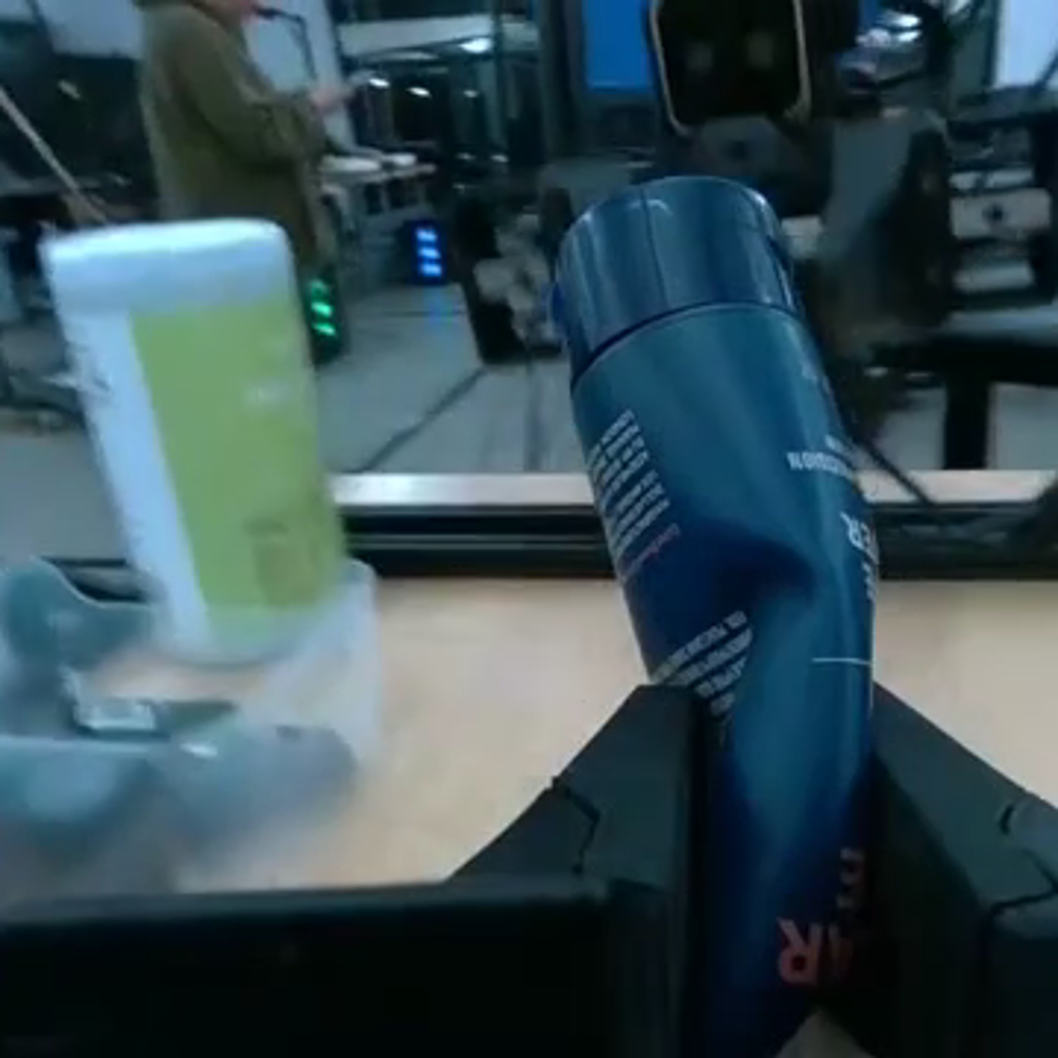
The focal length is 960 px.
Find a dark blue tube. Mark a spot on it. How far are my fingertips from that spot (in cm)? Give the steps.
Where the fingertips would meet: pixel (760, 706), depth ~ 11.0 cm
Dark blue tube: pixel (709, 504), depth ~ 9.6 cm
Ahead = object depth - fingertip depth = 9.6 - 11.0 = -1.4 cm
Right of the fingertips ~ -0.6 cm
Down from the fingertips ~ -2.3 cm
Straight-line distance = sqrt(ahead**2 + right**2 + down**2) = sqrt((-1.4)**2 + (-0.6)**2 + (-2.3)**2) = 2.8 cm
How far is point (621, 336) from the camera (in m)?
0.11
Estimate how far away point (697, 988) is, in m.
0.08
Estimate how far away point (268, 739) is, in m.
0.34
